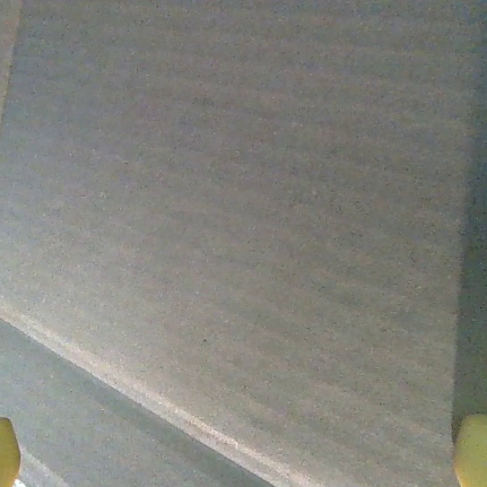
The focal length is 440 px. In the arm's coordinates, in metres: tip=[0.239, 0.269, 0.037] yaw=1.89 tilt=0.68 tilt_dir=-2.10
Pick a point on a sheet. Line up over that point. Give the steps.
Sheet: at (227, 226)
Going straight down, the gripper lands at: (281, 411)
Gap right in the image ≈ -0.014 m
Gap up in the image ≈ 0.049 m
Image right, in the arm's axes = (cos(yaw), sin(yaw)) = (cos(1.89), sin(1.89)) = (-0.314, 0.949)
Image up, in the arm's axes = (-sin(yaw), cos(yaw)) = (-0.949, -0.314)
Move = gap right × image right + gap up × image up = -0.014 × (-0.314, 0.949) + 0.049 × (-0.949, -0.314) = (-0.042, -0.029) m
Target = tip + move = (0.239, 0.269) + (-0.042, -0.029) = (0.197, 0.240) m
Length of the move = √((-0.042)² + (-0.029)²) = 0.051 m
Lined up before moving (within 0.02 m)? 0.051 ≥ 0.02, so no
